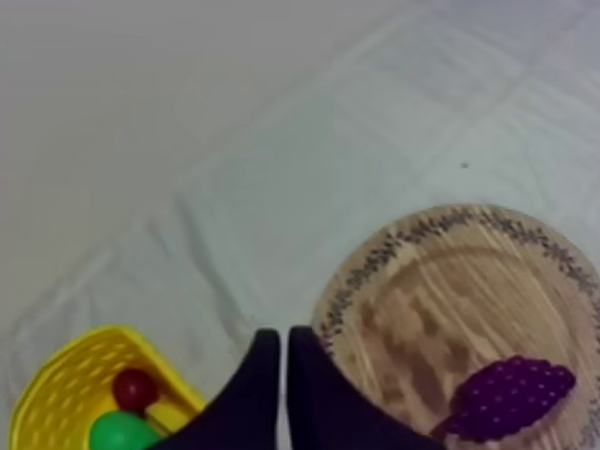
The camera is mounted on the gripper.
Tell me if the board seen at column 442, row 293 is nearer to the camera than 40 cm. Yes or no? no
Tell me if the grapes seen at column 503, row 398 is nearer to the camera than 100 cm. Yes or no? yes
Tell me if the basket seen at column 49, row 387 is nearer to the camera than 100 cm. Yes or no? yes
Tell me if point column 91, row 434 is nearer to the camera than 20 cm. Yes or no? no
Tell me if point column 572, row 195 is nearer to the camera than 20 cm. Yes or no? no
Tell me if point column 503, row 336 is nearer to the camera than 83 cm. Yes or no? yes
